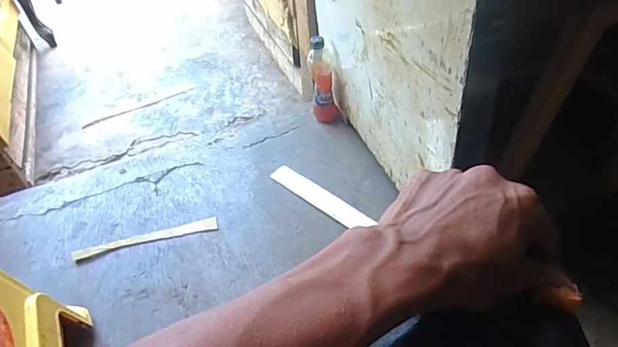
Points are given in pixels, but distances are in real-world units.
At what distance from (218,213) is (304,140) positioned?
0.927ft

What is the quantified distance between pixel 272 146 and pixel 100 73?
0.887 m

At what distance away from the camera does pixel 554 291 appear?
26.7cm

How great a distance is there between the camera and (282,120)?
110.4 cm

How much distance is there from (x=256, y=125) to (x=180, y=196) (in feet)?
0.916

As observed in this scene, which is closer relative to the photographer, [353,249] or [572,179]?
[353,249]

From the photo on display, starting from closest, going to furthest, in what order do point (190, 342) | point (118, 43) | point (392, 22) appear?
point (190, 342), point (392, 22), point (118, 43)

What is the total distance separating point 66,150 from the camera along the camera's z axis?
128.3cm

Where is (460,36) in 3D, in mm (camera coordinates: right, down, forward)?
(176, -159, 495)

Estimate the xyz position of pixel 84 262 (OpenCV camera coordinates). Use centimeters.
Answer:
(-45.1, 17.9, 85.6)

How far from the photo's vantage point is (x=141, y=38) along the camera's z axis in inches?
67.80

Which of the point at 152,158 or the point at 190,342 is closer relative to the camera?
the point at 190,342

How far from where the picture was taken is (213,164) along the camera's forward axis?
1011mm

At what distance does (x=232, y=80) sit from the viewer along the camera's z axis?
1.458 meters

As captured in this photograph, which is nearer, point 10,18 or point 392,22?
point 392,22

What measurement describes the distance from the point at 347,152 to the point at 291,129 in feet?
0.564

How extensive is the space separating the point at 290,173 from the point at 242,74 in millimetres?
644

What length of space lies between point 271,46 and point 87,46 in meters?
0.763

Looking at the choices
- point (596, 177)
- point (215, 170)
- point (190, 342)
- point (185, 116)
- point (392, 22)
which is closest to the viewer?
point (190, 342)

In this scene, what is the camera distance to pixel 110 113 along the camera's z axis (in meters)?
1.369

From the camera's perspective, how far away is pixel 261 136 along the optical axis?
1.067 m

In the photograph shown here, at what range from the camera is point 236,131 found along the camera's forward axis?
1.099 metres

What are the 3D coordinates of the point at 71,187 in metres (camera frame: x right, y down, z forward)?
(-0.551, 0.032, 0.988)
